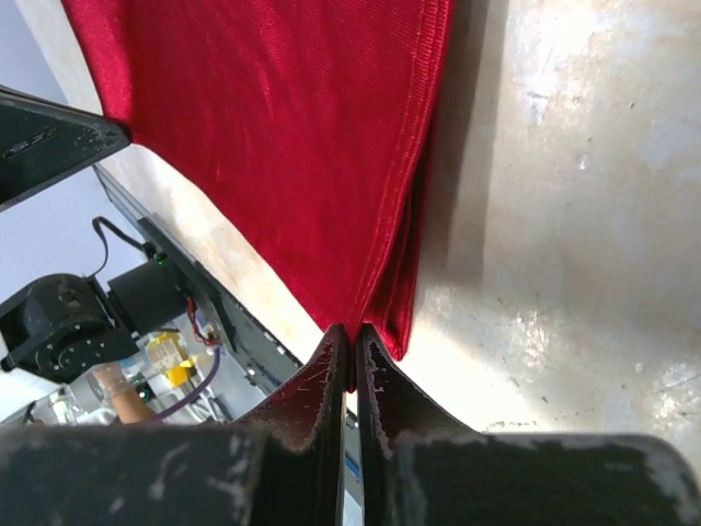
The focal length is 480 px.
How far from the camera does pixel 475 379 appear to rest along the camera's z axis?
0.488 ft

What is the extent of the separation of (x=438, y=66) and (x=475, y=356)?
85 mm

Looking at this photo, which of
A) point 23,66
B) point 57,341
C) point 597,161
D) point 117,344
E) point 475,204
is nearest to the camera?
point 597,161

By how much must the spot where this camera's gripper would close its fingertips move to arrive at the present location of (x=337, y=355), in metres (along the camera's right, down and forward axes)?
(-0.004, 0.000, -0.038)

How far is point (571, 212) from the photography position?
9.0cm

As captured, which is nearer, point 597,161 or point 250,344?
point 597,161

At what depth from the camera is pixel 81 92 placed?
18.47 inches

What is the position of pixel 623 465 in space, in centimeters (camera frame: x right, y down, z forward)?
(1.9, 1.4, 3.1)

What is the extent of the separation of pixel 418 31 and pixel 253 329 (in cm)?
30.2

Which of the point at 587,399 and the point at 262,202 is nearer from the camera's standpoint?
the point at 587,399

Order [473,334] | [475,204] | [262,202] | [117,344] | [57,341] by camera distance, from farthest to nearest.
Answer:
[117,344] → [57,341] → [262,202] → [473,334] → [475,204]

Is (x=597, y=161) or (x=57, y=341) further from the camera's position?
(x=57, y=341)

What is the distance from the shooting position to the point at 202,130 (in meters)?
0.222

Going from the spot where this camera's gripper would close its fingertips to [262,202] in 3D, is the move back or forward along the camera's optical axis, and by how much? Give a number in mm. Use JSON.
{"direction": "forward", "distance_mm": 55}

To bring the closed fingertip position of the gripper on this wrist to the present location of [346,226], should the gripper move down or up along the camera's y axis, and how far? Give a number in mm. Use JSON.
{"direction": "up", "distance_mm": 34}

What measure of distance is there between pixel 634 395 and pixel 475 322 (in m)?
0.044

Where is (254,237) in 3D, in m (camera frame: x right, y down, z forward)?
(-0.045, -0.012, 0.226)

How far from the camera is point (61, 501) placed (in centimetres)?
3.1

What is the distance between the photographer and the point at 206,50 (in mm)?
183

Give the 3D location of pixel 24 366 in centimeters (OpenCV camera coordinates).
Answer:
(-26.5, 8.4, 39.1)

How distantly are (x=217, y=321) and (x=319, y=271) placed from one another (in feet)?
0.880

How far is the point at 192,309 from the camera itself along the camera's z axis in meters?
0.467

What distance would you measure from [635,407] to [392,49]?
9.6cm

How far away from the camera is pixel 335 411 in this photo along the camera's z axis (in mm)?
80

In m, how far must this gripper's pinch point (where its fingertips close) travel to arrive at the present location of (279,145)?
0.072

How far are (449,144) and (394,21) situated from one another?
29mm

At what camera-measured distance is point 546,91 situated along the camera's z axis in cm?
8.2
